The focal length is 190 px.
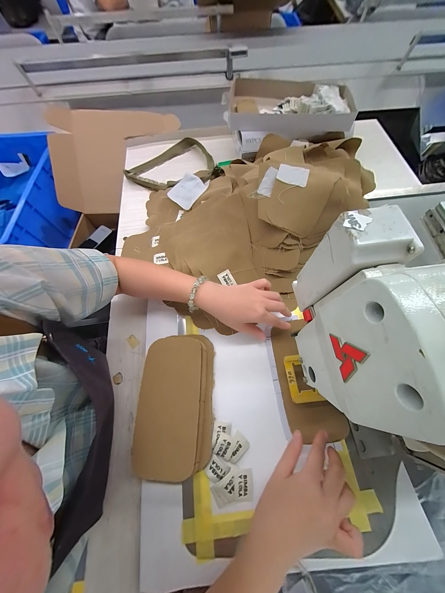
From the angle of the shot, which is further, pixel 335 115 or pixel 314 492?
pixel 335 115

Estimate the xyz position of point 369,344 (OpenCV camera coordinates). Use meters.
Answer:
(0.100, 0.033, 0.130)

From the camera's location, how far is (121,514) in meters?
0.287

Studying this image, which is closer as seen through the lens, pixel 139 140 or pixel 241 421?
pixel 241 421

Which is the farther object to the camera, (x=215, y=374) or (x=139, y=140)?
(x=139, y=140)

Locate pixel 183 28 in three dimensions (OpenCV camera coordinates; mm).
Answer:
(-216, -1470, 1048)

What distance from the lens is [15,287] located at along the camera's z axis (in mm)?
182

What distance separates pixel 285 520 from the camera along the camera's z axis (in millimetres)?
214

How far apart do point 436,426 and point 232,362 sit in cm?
26.9

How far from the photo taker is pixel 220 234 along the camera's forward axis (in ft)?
1.328

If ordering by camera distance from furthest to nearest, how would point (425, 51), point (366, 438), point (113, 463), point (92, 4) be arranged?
point (92, 4) → point (425, 51) → point (113, 463) → point (366, 438)

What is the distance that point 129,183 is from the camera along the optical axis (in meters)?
0.537

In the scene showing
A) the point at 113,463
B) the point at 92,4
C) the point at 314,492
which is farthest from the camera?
the point at 92,4

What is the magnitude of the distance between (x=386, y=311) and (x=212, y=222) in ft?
1.201

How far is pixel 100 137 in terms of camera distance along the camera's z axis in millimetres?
679

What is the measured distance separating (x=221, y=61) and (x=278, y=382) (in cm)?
119.8

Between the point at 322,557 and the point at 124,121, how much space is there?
3.782 ft

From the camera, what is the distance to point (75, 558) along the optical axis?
0.642 ft

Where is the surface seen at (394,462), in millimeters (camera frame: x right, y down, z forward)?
(253, 244, 280)

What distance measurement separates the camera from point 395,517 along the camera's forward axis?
0.271m

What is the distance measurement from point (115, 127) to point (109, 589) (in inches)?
43.40

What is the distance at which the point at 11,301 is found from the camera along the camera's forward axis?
0.182 meters

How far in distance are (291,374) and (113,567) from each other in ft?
1.213
